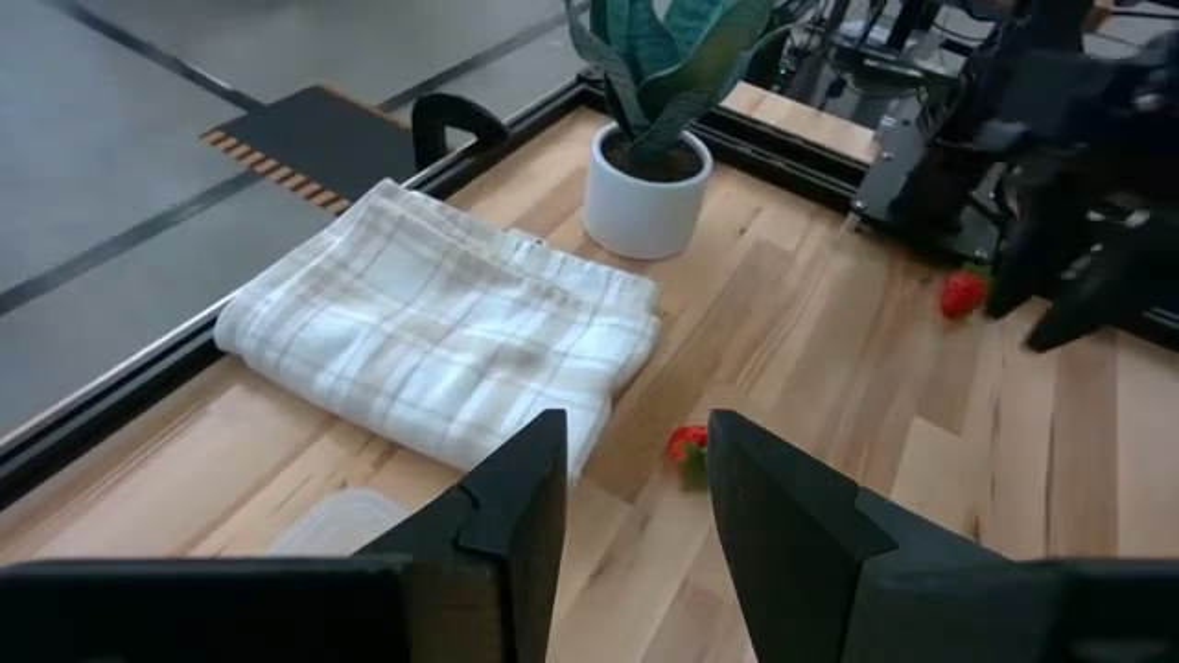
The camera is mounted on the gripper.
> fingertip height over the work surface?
235 millimetres
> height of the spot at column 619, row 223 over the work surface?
31 millimetres
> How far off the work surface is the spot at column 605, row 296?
20 millimetres
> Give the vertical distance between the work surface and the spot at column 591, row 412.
39 millimetres
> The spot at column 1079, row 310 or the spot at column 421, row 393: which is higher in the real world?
the spot at column 1079, row 310
